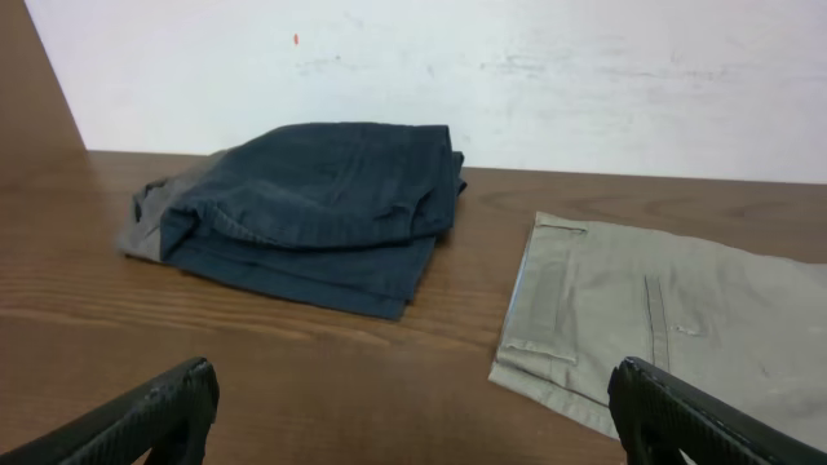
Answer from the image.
Where is the khaki fabric near (685, 302) left-right relative to the gripper fingers, and how far? Reply in plain English.
Looks like 0.237 metres to the right.

Estimate the camera's range to the khaki fabric near (685, 302). Reply in plain English.
0.366 metres from the camera.

